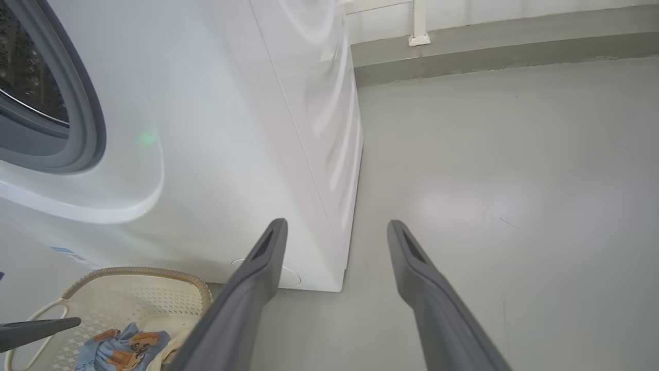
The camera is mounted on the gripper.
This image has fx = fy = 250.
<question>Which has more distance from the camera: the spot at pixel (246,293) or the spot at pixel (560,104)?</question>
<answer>That's the spot at pixel (560,104).</answer>
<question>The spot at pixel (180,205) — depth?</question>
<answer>The depth is 27 cm.</answer>
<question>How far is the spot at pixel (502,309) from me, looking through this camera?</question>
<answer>It's roughly 35 cm from the lens.</answer>
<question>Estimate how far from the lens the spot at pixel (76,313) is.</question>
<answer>The camera is 37 cm from the spot at pixel (76,313).</answer>
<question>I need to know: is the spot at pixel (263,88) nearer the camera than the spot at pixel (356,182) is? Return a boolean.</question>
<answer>true</answer>
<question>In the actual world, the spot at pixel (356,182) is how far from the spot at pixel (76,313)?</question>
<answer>About 53 cm, straight-line.</answer>
